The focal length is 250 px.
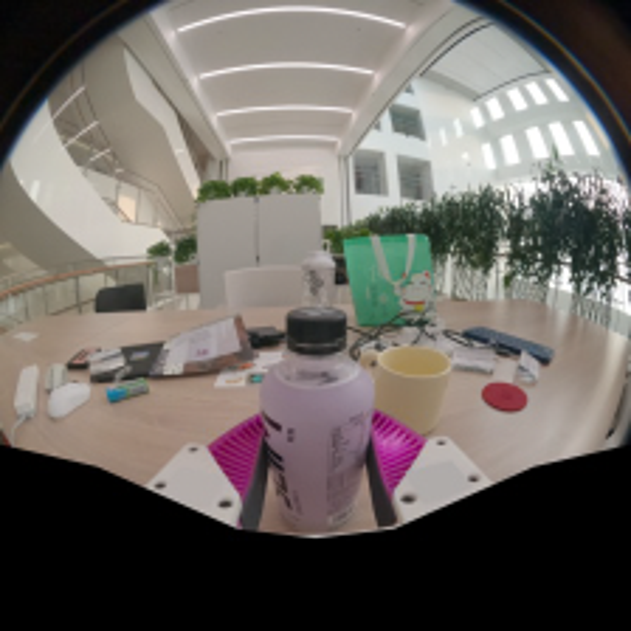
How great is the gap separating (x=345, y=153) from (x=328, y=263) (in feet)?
26.44

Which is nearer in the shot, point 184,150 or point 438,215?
point 438,215

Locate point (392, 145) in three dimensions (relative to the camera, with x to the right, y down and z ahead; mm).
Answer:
(2186, -4871, 5591)

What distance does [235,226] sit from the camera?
9.166ft

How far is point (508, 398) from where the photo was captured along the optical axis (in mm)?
276

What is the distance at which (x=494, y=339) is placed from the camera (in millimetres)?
503

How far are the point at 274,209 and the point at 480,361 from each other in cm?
292.1

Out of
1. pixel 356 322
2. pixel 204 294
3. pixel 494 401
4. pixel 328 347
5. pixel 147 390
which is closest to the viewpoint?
pixel 328 347

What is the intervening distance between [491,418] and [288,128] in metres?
8.23

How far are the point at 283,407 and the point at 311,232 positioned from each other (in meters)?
3.02

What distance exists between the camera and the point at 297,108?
4734 mm

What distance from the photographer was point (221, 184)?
2699 mm

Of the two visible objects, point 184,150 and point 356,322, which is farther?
point 184,150

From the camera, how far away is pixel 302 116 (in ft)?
17.09

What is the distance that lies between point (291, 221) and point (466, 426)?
297.3cm

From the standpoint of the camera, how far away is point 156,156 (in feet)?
12.72

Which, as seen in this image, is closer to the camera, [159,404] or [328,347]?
[328,347]

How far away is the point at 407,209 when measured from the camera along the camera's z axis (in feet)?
12.18

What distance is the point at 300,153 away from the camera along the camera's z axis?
714.1 centimetres

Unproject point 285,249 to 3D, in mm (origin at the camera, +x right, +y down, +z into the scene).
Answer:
(-381, -794, 2930)

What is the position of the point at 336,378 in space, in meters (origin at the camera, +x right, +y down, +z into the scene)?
(0.008, 0.027, 0.100)

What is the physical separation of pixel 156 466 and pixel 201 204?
126.27 inches

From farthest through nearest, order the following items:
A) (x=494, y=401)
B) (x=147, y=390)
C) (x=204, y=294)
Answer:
1. (x=204, y=294)
2. (x=147, y=390)
3. (x=494, y=401)
